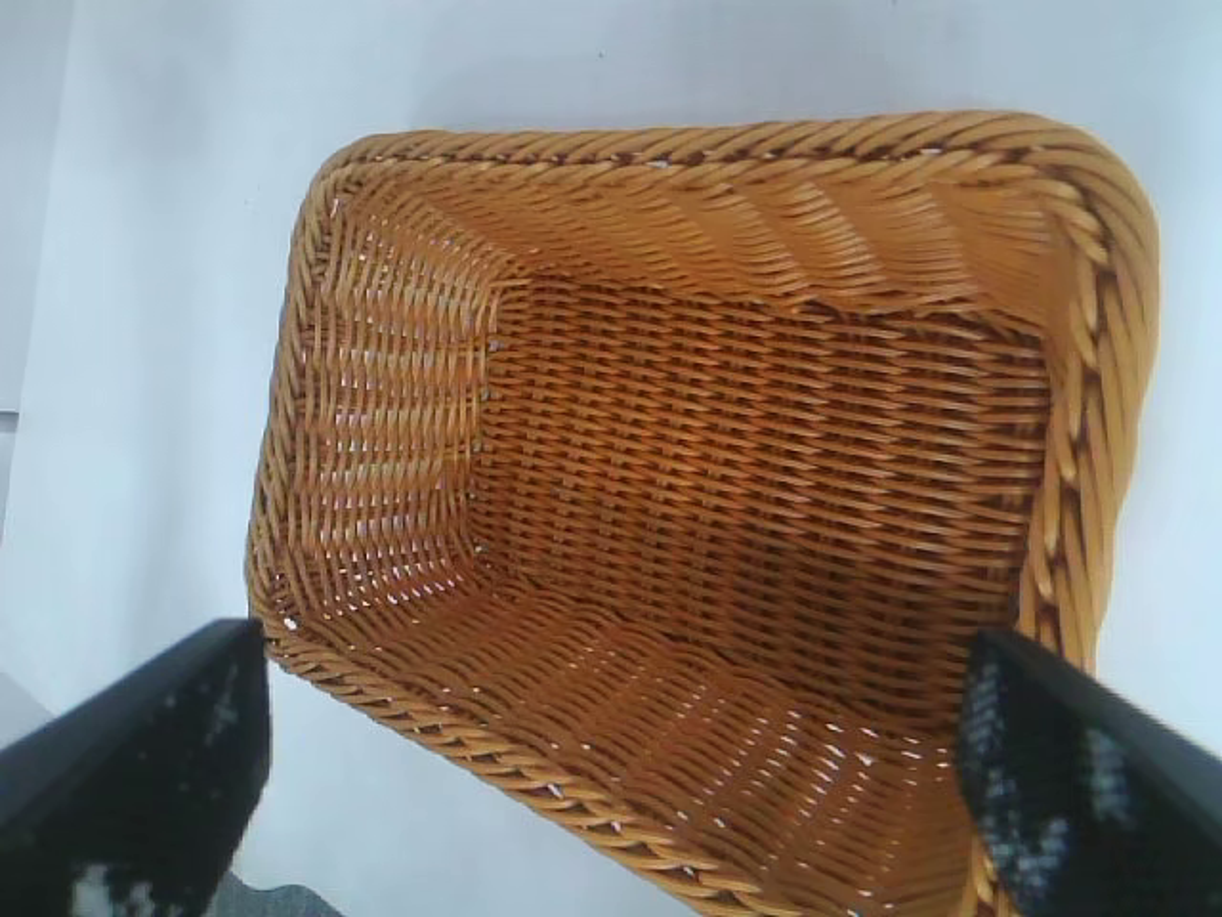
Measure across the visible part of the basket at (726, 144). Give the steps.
Actual span ≈ 18.6 cm
Opposite edges: (636, 873), (750, 125)
Span in pixels = √((750 - 636)² + (873 - 125)²) = 757 px
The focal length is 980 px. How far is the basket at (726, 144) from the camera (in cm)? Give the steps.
Depth = focal length · actual span / span in pixels = 980 · 18.6 / 757 = 24.1 cm
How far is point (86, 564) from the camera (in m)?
0.583
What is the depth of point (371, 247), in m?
0.359
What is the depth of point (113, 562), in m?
0.565
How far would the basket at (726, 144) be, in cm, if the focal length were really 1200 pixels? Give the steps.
Depth = focal length · actual span / span in pixels = 1200 · 18.6 / 757 = 29.5 cm
